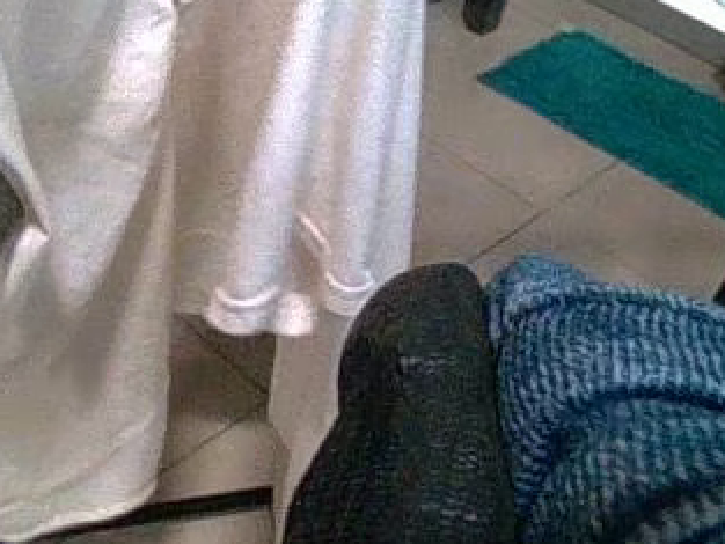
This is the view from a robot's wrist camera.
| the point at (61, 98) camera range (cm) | 34.6 |
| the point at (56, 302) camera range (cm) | 41.6 |
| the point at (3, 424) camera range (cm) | 49.2 |
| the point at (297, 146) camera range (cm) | 41.6 |
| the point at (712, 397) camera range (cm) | 6.5 |
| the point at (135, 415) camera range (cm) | 53.8 |
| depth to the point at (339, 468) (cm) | 6.6 |
